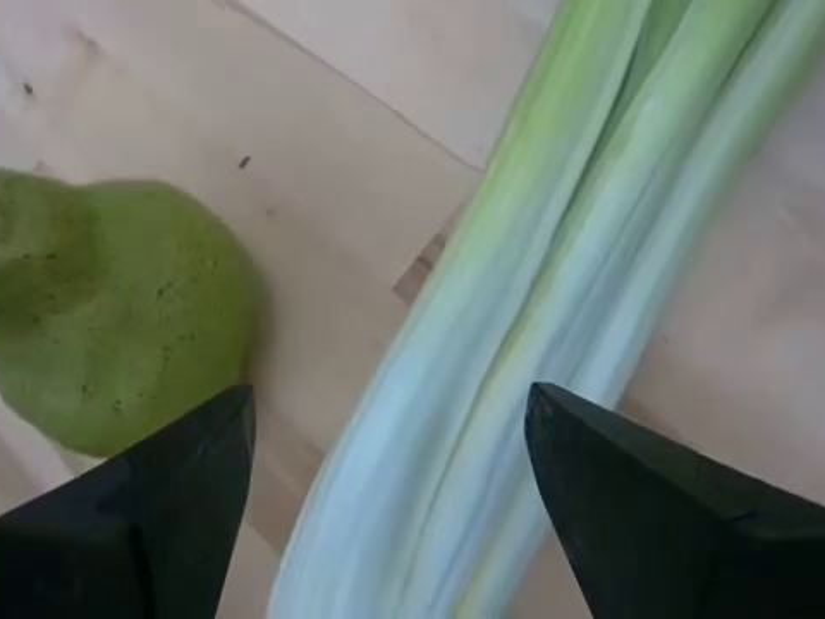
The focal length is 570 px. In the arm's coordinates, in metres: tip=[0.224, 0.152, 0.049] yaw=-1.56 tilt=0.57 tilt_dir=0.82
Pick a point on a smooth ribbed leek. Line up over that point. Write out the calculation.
Smooth ribbed leek: at (662, 79)
Spot straight below the gripper: (422, 393)
Gap right in the image ≈ 0.050 m
Gap up in the image ≈ 0.067 m
Image right, in the arm's axes = (cos(yaw), sin(yaw)) = (cos(-1.56), sin(-1.56)) = (0.011, -1.000)
Image up, in the arm's axes = (-sin(yaw), cos(yaw)) = (1.000, 0.011)
Move = gap right × image right + gap up × image up = 0.050 × (0.011, -1.000) + 0.067 × (1.000, 0.011) = (0.068, -0.049) m
Goal = tip + move = (0.224, 0.152) + (0.068, -0.049) = (0.292, 0.103) m
Distance to move = √(0.068² + (-0.049)²) = 0.084 m
Lined up before the move (within 0.02 m)? 0.084 ≥ 0.02, so no
